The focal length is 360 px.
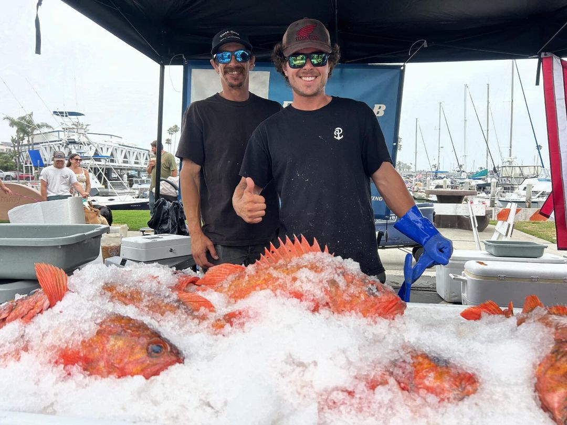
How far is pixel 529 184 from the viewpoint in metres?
17.1

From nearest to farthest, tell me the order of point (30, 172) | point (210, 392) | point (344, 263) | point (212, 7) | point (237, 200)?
point (210, 392)
point (344, 263)
point (237, 200)
point (212, 7)
point (30, 172)

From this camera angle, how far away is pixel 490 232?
10.8 metres

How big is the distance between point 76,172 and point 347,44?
7.03 m

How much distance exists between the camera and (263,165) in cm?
212

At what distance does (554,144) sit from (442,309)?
2581 mm

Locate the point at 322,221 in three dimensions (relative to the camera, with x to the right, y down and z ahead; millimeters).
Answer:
(210, 47, 1950)

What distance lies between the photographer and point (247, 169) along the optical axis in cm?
211

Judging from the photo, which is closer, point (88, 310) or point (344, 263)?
point (88, 310)

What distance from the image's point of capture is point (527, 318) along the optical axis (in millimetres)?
1075

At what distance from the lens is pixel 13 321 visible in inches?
43.0

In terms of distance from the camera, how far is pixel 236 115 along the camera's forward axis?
2502 millimetres

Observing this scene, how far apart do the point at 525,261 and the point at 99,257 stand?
12.2ft

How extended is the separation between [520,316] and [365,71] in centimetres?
345

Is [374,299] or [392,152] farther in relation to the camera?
[392,152]

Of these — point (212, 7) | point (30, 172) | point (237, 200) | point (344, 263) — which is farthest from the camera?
point (30, 172)

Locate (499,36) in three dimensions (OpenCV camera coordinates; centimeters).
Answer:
(202, -165, 340)

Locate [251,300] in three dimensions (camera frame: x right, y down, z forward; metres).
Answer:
(-0.10, 0.28, 1.17)

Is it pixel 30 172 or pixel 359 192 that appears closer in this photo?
pixel 359 192

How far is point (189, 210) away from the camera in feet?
8.17

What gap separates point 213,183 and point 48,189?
657 cm

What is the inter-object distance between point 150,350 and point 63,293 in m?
0.41

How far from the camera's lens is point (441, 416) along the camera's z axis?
77cm
